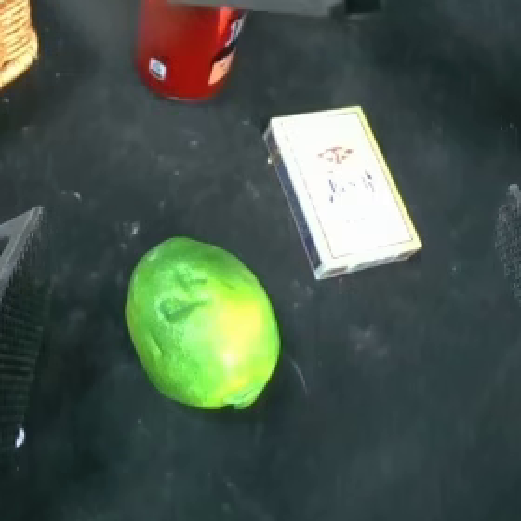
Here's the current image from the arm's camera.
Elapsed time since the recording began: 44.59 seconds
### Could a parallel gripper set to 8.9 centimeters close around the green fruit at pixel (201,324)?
yes

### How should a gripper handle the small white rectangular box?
It should grasp the box gently by its opposite sides to avoid crushing it.

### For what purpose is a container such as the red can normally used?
It is normally used to hold a beverage.

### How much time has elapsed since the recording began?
44.59 seconds

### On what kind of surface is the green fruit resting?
On a dark, flat surface

